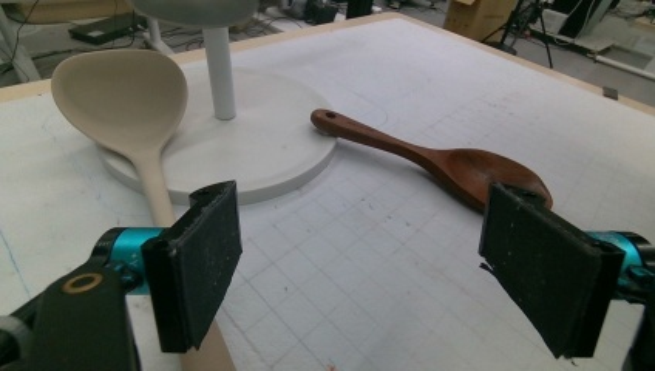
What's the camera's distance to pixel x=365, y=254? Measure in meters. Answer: 0.225m
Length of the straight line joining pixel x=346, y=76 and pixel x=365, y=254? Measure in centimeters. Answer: 27.2cm
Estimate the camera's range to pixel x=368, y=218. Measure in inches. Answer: 9.8in
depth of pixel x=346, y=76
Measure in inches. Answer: 16.8in
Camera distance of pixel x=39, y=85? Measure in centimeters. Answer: 32.9cm
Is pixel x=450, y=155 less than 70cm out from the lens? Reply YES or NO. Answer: YES
